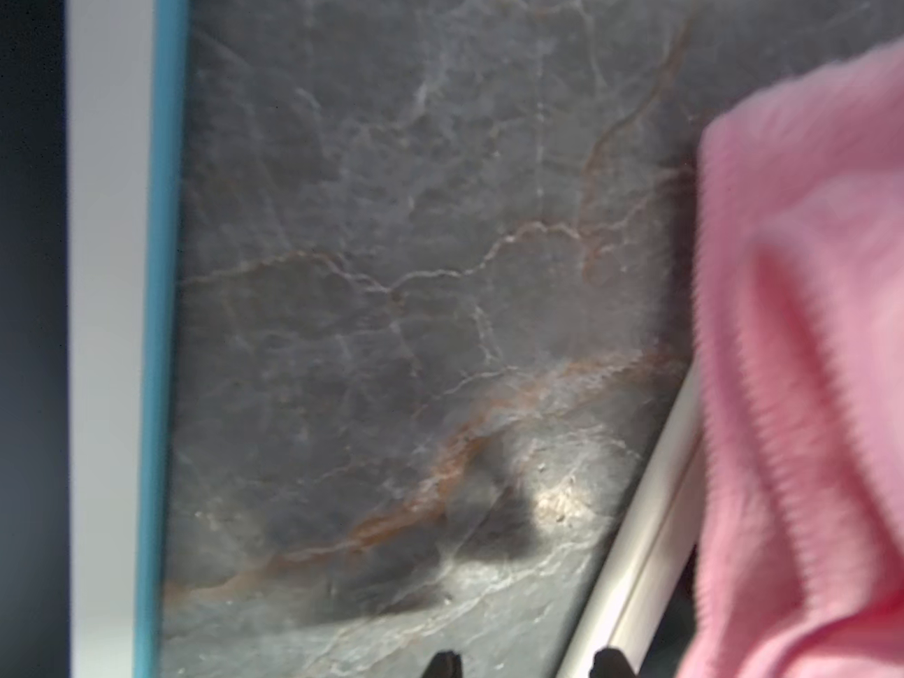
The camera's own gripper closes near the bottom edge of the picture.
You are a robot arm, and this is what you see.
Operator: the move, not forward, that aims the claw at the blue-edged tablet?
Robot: 6.6 centimeters left; 9.4 centimeters up.
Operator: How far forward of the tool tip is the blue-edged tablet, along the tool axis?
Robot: Around 1.0 centimeters.
